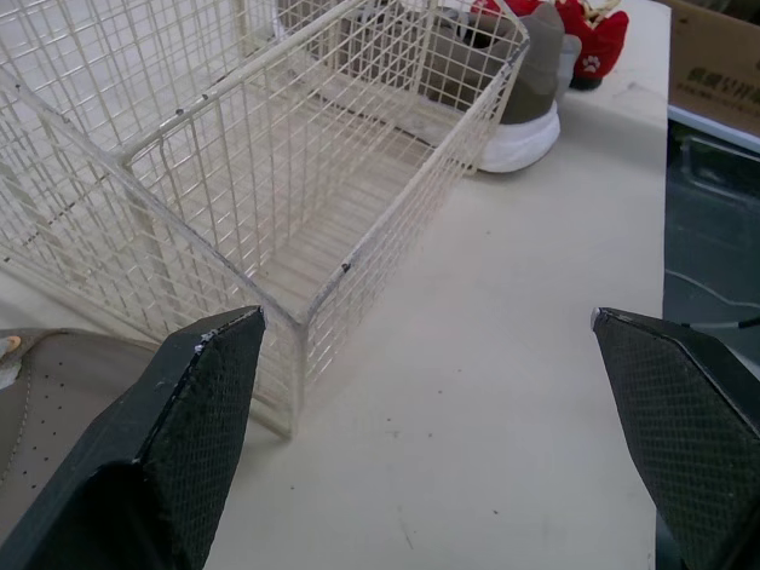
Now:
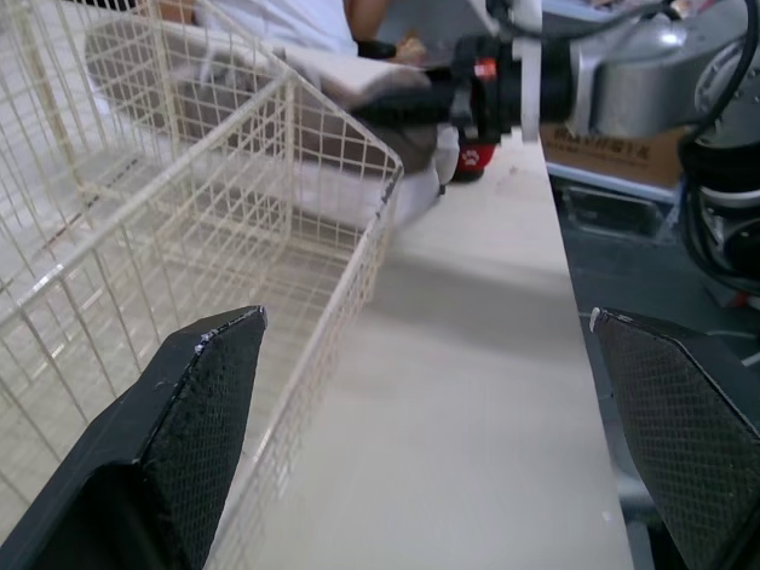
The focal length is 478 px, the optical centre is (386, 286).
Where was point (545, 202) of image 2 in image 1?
[657, 120]
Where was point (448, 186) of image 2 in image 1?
[565, 92]
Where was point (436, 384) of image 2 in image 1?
[517, 249]
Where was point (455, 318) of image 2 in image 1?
[545, 203]
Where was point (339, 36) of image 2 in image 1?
out of view
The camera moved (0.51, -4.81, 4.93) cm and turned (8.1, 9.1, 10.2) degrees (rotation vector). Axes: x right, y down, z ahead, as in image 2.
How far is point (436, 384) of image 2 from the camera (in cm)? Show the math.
Match in image 1: (517, 249)
Lens distortion: small
Without the rotation = (517, 249) rotated by (-8.1, -9.1, -10.2) degrees = (436, 301)
Parallax in y = 301 - 384 = -83 px
Pixels from centre = 301 - 286 = 15 px
Depth = (focal length · move down - pixels from centre · move ahead) / parallax = (478 · (-4.81) - 15 · 4.93) / (-83) = (-2299.18 - 73.95) / (-83) = -2373.13 / (-83) = 28.6 cm
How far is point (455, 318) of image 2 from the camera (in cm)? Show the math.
Match in image 1: (545, 203)
Lens distortion: small
Without the rotation = (545, 203) rotated by (-8.1, -9.1, -10.2) degrees = (452, 254)
Parallax in y = 254 - 318 = -64 px
Pixels from centre = 254 - 286 = -32 px
Depth = (focal length · move down - pixels from centre · move ahead) / parallax = (478 · (-4.81) - (-32) · 4.93) / (-64) = (-2299.18 - (-157.76)) / (-64) = -2141.42 / (-64) = 33.5 cm
